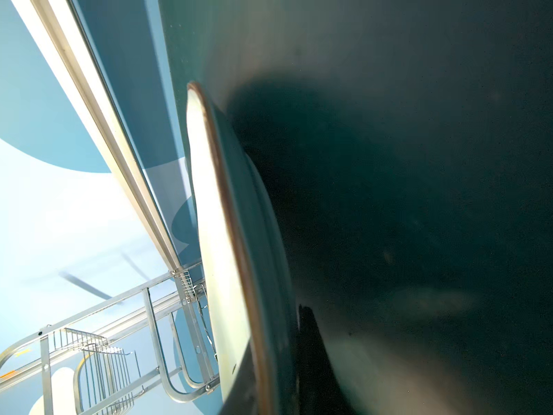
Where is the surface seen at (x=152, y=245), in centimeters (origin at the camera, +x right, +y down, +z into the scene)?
(-32.0, 8.9, 60.5)

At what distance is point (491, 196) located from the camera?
0.037 meters

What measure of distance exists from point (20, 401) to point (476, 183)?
126.1 cm

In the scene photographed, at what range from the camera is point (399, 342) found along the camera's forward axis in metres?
0.070

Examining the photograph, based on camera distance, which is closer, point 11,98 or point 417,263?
point 417,263

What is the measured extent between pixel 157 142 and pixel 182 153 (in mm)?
52

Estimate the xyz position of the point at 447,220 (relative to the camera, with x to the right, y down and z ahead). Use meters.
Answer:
(0.033, 0.002, 0.045)

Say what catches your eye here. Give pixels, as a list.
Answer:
- rack (93, 356)

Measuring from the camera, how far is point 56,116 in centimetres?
26.9

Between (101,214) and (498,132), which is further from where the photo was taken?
(101,214)

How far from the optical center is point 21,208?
1.135ft

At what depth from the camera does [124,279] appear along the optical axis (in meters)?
0.668

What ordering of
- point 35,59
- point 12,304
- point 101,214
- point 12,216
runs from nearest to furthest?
point 35,59
point 12,216
point 101,214
point 12,304

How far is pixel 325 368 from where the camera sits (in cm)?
6.8

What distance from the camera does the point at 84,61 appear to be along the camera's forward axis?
19.2 cm

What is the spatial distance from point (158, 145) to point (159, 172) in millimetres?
64

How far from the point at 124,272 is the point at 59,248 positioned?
0.217 m

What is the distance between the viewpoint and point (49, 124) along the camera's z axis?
273mm
